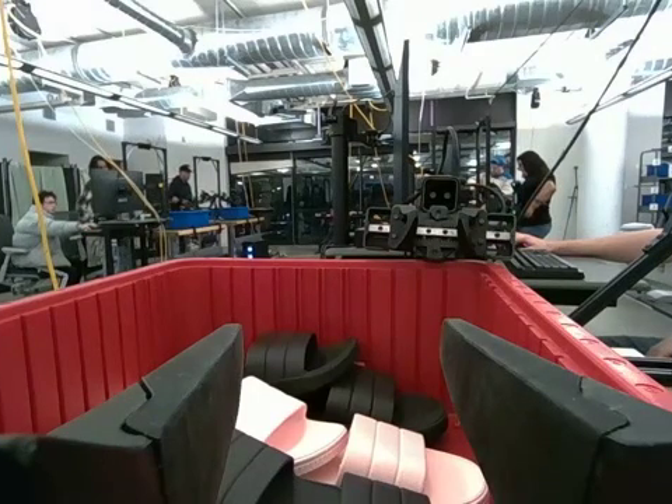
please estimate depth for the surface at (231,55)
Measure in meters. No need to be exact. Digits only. 4.43
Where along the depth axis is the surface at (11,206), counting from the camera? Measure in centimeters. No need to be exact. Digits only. 451
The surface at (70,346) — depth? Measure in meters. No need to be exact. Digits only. 0.41
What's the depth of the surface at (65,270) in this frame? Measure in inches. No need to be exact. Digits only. 186
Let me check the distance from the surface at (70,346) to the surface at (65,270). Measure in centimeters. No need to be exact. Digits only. 511
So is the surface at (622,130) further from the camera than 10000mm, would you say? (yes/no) no
